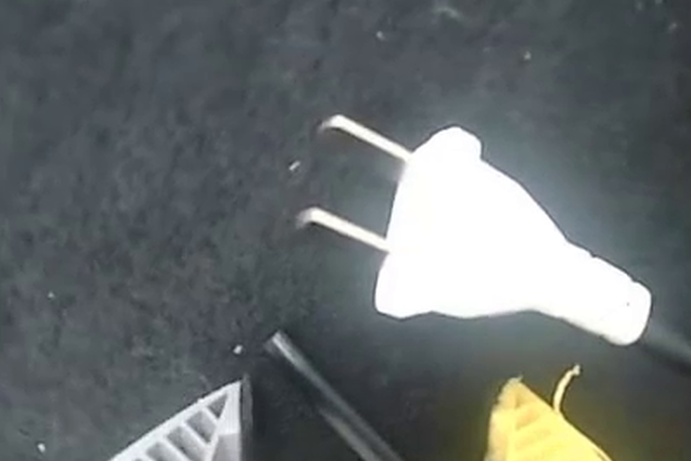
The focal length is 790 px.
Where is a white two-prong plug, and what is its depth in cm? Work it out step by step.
Pixel: (489, 250)
Edge pixels: (469, 317), (487, 162)
Span in the image = √((487 − 469)² + (317 − 162)²) = 156 px
Real span ≈ 2.2 cm
Depth = focal length × real span / span in the image = 790 × 2.2 / 156 = 11.1 cm
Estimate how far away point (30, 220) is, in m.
0.111
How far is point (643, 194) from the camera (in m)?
0.110
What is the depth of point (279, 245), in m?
0.112
